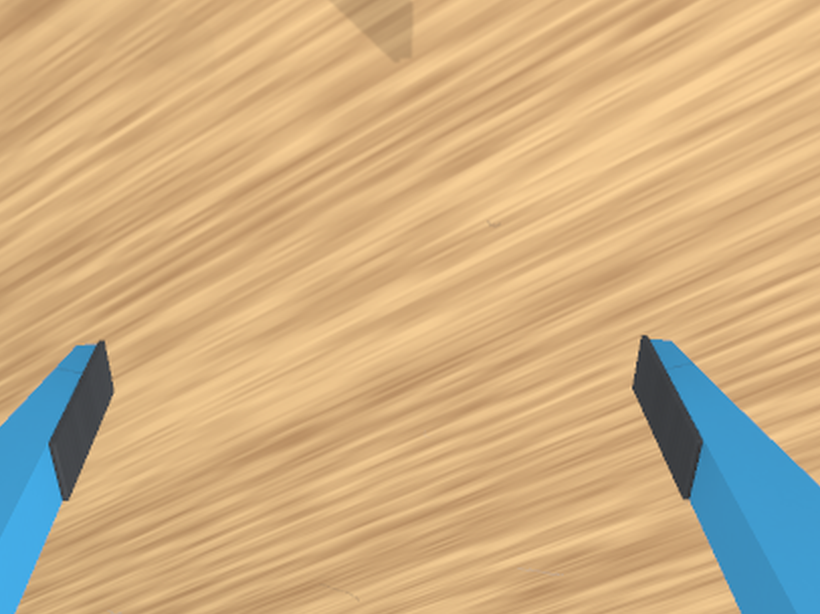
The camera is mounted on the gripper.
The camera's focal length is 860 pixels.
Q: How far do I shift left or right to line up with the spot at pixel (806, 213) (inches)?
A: Approximately 3.7 in right.
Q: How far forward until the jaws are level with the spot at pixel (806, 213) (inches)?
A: 2.5 in along the approach axis.
